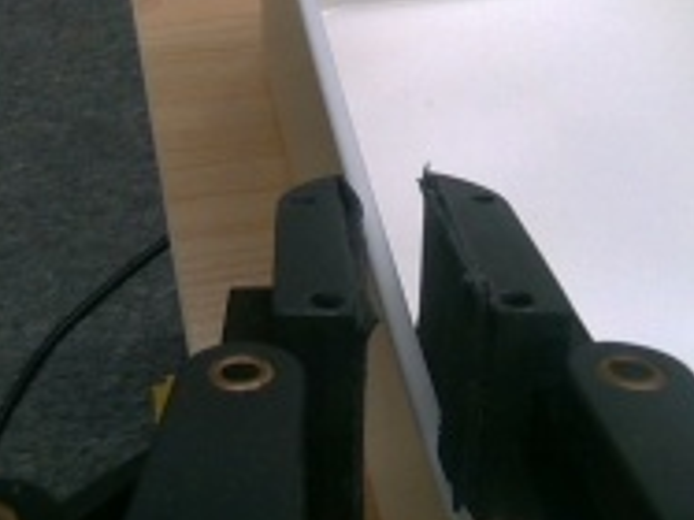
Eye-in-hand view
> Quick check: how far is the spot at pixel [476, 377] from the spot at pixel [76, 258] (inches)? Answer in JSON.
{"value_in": 33.0}
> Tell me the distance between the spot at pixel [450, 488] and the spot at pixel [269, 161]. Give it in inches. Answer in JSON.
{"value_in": 5.8}
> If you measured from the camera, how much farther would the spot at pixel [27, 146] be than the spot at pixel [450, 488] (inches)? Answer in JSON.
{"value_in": 32.5}
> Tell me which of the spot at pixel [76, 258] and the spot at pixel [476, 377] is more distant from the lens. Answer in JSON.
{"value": "spot at pixel [76, 258]"}
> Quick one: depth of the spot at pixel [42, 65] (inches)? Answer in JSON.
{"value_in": 37.9}
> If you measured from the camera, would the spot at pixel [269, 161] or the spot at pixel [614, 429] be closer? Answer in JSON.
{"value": "spot at pixel [614, 429]"}
